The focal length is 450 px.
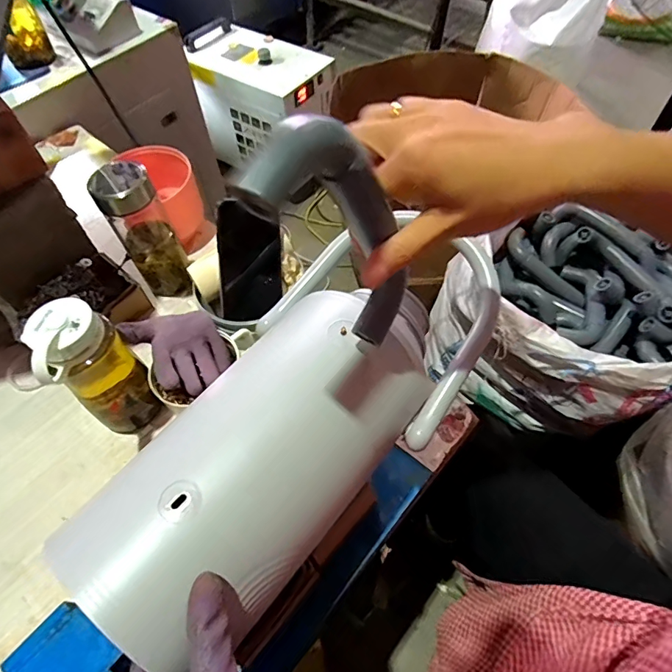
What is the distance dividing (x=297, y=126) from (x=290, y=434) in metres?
0.263

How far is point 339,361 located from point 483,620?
0.462 meters

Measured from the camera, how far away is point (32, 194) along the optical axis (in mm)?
578

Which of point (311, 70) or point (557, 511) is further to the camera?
point (311, 70)

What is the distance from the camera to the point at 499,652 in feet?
1.701

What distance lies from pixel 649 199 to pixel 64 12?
1229mm

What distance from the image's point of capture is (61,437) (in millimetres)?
574

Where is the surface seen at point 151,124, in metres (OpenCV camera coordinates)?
(-0.487, -0.556, 1.192)

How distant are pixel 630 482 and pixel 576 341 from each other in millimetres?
205

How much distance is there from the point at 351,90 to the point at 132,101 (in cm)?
57.3

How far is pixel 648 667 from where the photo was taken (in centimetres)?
28.9

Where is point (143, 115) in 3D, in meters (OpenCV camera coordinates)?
(-0.497, -0.571, 1.170)

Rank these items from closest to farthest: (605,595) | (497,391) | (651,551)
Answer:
(605,595) < (651,551) < (497,391)

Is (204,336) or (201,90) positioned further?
(201,90)

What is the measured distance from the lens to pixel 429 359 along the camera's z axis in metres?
0.973

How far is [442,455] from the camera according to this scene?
21.55 inches

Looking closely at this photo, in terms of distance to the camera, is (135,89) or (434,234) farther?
(135,89)

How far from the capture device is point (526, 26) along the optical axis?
1.606 meters

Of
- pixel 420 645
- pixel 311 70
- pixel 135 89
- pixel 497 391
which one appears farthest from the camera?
pixel 311 70

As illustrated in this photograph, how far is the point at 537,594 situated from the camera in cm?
55.3

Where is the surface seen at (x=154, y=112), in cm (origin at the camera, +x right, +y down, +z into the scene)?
(-47.3, -57.9, 117.6)

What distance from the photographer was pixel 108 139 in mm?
1063

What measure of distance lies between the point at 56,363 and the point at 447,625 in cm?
60.7
